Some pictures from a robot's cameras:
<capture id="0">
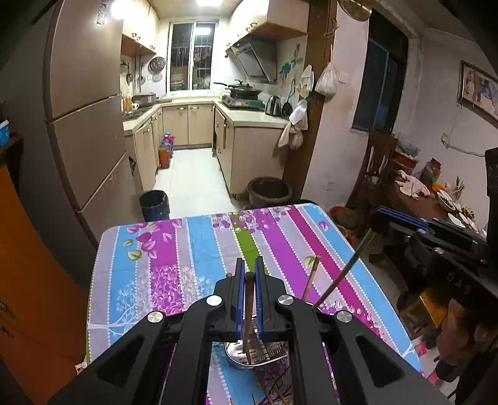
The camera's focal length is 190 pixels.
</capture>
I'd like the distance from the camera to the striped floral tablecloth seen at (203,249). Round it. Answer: Around 0.50 metres
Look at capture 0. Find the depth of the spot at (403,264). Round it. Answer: Around 1.15 metres
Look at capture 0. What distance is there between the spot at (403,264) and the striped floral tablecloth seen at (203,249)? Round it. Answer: Around 1.59 metres
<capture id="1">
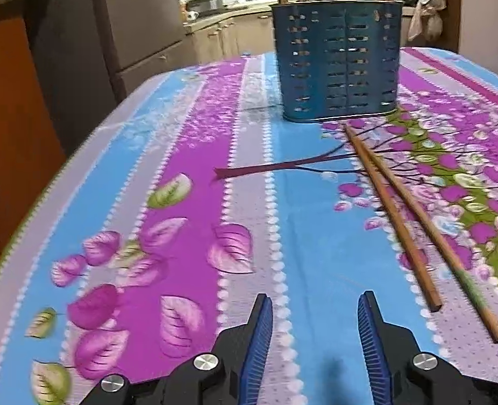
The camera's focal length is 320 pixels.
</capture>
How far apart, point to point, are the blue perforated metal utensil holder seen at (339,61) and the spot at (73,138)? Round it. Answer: Around 0.98 metres
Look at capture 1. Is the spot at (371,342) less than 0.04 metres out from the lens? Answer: No
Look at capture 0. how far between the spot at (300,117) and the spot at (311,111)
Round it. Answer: Around 0.10 metres
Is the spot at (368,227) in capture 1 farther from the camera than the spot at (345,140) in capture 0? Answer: No
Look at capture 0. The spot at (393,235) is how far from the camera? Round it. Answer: Around 0.12 metres
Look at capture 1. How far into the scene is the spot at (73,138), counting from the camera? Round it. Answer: Around 0.98 metres
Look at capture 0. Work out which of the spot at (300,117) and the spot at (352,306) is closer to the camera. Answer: The spot at (352,306)
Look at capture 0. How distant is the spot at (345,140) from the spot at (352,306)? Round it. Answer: Around 1.45 metres
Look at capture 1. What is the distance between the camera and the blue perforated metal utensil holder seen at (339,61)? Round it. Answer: Around 0.32 metres
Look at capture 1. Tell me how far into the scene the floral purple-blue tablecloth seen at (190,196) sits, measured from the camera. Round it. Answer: Around 0.28 metres
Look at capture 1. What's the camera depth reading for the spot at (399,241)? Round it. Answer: Around 0.20 metres
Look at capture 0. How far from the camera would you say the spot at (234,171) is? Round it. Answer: Around 1.70 metres
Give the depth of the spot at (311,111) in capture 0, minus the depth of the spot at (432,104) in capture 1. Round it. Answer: 0.87 metres
